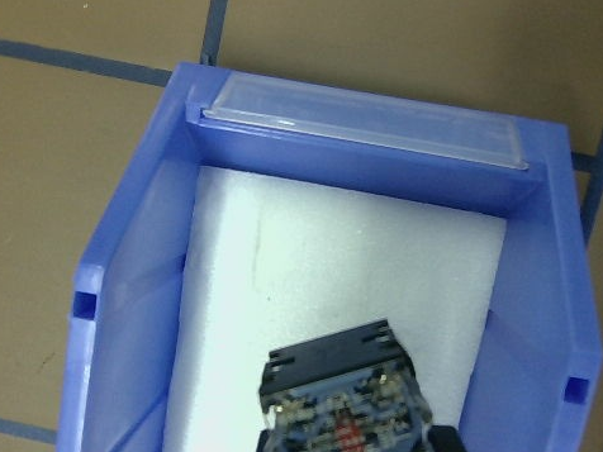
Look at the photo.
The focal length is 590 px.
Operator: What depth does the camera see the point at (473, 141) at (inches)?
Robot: Looks like 11.4 in.
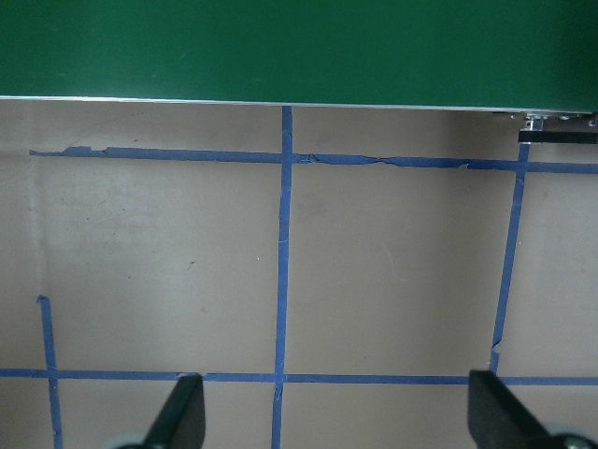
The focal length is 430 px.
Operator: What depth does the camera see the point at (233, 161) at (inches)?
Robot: Looks like 17.0 in.
